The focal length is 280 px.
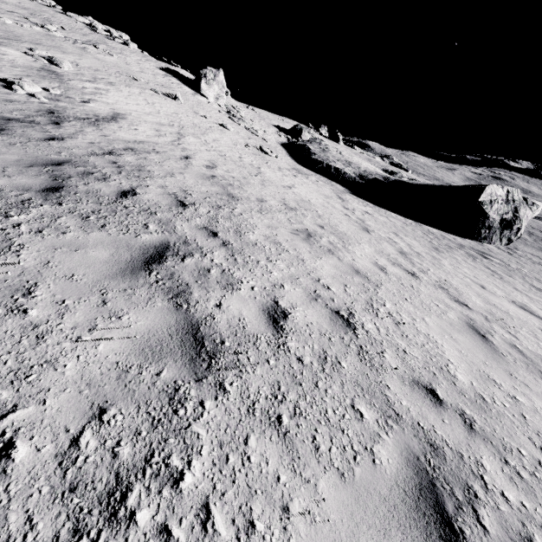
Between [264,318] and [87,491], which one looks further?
[264,318]

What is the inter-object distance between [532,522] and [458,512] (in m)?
0.71

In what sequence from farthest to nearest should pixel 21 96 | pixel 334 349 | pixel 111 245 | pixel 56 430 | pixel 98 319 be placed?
pixel 21 96, pixel 111 245, pixel 334 349, pixel 98 319, pixel 56 430

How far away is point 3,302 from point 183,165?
7580mm

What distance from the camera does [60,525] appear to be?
5.00ft

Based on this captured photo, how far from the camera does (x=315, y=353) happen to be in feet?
10.7

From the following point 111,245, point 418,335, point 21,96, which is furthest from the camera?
point 21,96

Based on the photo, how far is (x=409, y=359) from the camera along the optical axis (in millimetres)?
3674

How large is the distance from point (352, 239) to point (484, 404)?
5.56 m

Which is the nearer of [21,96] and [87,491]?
[87,491]

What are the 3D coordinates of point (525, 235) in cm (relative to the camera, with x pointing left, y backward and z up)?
(-3190, -3448, 449)

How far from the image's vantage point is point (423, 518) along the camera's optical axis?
2.07 m

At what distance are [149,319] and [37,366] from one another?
962 mm

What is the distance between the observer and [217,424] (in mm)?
2227

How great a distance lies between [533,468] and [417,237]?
42.8 feet

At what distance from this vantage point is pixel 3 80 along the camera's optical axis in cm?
1101

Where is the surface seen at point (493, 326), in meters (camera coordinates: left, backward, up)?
(-4.63, -5.74, -1.16)

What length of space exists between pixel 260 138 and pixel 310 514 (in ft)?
95.8

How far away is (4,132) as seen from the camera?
22.7 feet

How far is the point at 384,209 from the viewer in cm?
2342

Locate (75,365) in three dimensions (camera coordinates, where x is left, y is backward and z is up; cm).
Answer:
(162, -230, -79)

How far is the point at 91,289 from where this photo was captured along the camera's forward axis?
308 cm

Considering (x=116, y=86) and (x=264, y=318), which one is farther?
(x=116, y=86)
